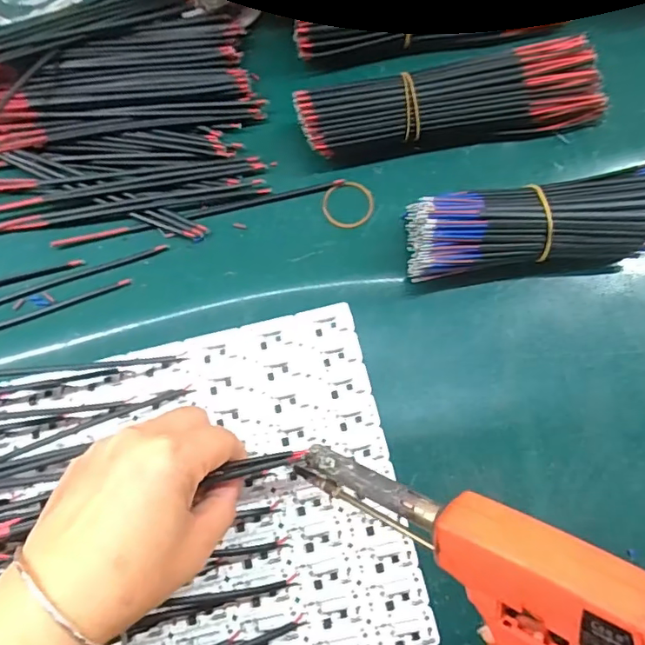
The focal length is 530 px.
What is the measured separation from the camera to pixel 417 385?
1.062 ft

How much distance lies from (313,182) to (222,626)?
273 mm

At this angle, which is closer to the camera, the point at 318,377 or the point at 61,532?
the point at 61,532

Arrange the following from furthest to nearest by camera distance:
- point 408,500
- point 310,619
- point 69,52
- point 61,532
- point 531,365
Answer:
point 69,52
point 531,365
point 310,619
point 408,500
point 61,532

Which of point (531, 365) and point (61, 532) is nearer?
point (61, 532)

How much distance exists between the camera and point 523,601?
0.200 metres

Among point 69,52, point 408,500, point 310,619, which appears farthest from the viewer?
point 69,52

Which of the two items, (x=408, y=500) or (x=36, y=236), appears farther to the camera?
(x=36, y=236)

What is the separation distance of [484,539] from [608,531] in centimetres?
14.4

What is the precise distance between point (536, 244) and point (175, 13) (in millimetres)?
299

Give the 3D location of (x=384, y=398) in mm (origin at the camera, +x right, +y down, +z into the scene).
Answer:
(37, 46, 320)

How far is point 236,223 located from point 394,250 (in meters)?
0.104

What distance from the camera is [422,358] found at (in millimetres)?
329

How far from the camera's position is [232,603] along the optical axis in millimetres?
293

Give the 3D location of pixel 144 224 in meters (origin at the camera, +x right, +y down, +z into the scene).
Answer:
(-0.116, -0.064, 0.349)

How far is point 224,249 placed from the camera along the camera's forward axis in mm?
346

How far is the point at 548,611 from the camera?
0.193 metres

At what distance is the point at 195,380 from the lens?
12.65 inches

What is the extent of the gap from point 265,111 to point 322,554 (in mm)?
284

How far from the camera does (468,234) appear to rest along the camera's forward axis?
307 mm

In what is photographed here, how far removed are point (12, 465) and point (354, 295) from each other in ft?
0.719

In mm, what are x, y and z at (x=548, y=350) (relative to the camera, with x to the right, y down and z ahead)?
(138, 17, 325)

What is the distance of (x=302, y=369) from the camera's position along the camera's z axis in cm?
32.4
